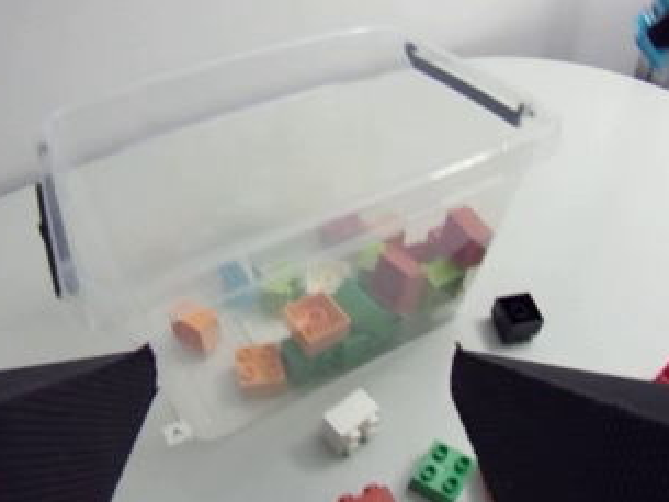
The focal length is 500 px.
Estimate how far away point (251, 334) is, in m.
0.241
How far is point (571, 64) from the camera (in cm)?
77.7
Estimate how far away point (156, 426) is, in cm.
31.5
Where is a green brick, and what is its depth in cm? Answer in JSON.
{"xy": [446, 465], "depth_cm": 27.0}
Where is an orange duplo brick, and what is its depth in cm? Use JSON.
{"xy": [314, 316], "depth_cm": 26.3}
